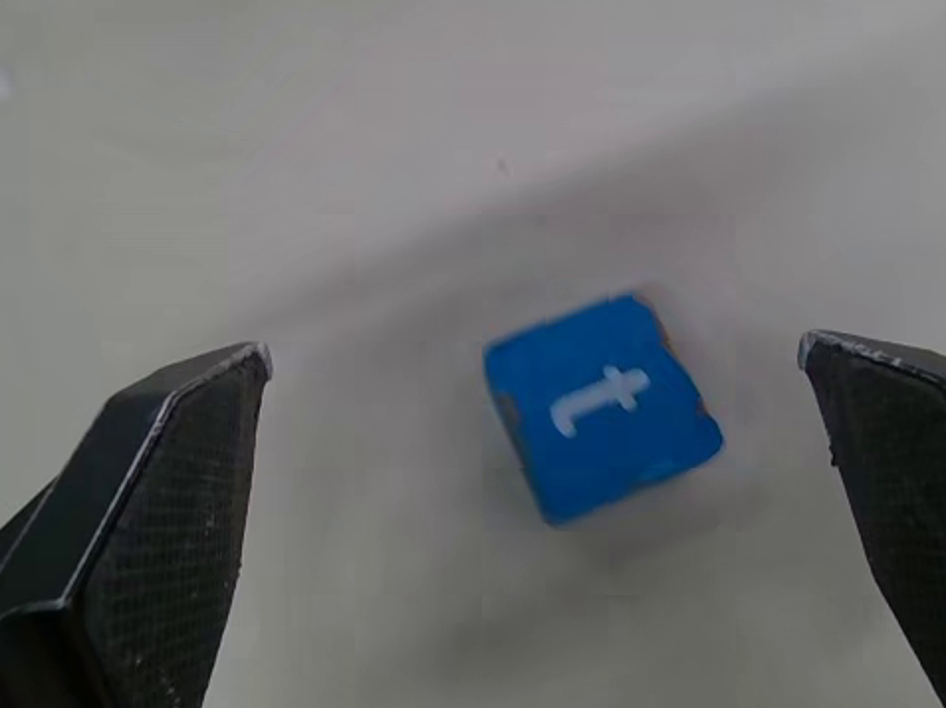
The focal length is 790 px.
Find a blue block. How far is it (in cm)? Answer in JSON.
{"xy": [603, 413], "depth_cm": 11.4}
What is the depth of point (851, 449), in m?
0.093
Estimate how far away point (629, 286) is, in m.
0.135
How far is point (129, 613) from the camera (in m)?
0.062
